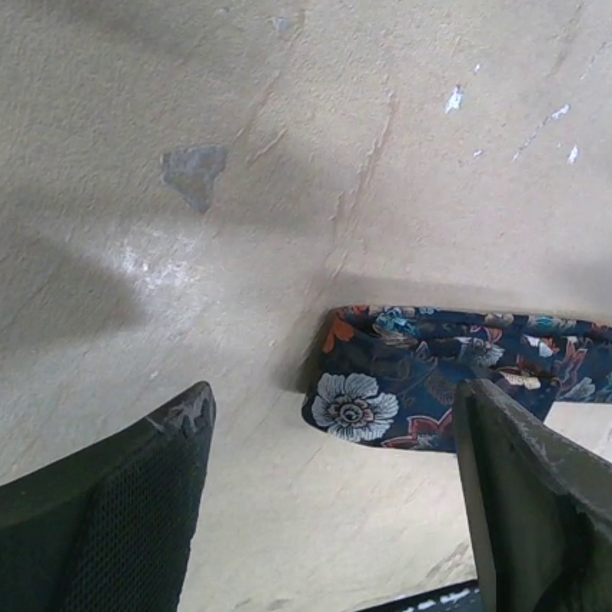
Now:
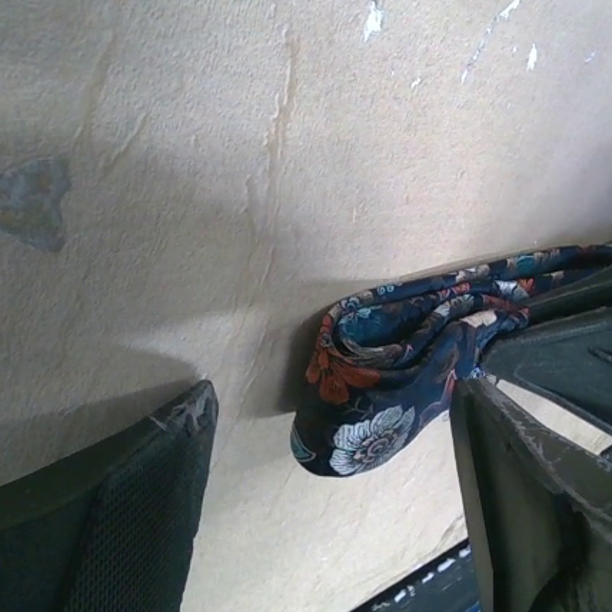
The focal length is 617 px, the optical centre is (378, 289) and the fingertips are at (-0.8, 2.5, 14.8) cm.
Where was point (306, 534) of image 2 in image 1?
[314, 519]
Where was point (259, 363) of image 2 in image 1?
[306, 340]
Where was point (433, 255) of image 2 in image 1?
[468, 296]
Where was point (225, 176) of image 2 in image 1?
[325, 189]
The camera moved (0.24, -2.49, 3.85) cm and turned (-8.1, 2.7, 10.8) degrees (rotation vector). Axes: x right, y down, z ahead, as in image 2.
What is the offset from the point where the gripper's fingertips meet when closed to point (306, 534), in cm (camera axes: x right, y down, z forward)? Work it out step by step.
Same point in image 1: (314, 519)
Lens distortion: small
Corrected for the turn = (314, 519) rotated by (8.1, -2.7, -10.8) degrees = (323, 435)
Shift in y = 435 − 534 = -99 px
Pixels from centre = 435 − 289 = 146 px
Depth = (focal length × move down − pixels from centre × move ahead) / shift = (617 × (-2.49) − 146 × 3.85) / (-99) = (-1536.33 − 562.1) / (-99) = -2098.43 / (-99) = 21.2 cm
Right of the camera = (x − centre x) × depth / focal length = (306 − 378) × 21.2 / 617 = -2.5 cm
Down from the camera = (y − centre y) × depth / focal length = (534 − 289) × 21.2 / 617 = 8.4 cm
Offset = (right, down, depth) − fingertips = (-2.5, 8.4, 21.2) − (-0.8, 2.5, 14.8) = (-1.7, 5.9, 6.4) cm
Would the fingertips close on that exact spot? no
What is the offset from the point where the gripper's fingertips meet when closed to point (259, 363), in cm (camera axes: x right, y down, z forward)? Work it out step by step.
Same point in image 1: (306, 340)
Lens distortion: small
Corrected for the turn = (306, 340) rotated by (8.1, -2.7, -10.8) degrees = (279, 269)
Shift in y = 269 − 363 = -94 px
Pixels from centre = 269 − 289 = -20 px
Depth = (focal length × move down − pixels from centre × move ahead) / shift = (617 × (-2.49) − (-20) × 3.85) / (-94) = (-1536.33 − (-77)) / (-94) = -1459.33 / (-94) = 15.5 cm
Right of the camera = (x − centre x) × depth / focal length = (259 − 378) × 15.5 / 617 = -3.0 cm
Down from the camera = (y − centre y) × depth / focal length = (363 − 289) × 15.5 / 617 = 1.9 cm
Offset = (right, down, depth) − fingertips = (-3.0, 1.9, 15.5) − (-0.8, 2.5, 14.8) = (-2.2, -0.6, 0.7) cm
Would the fingertips close on that exact spot? maybe
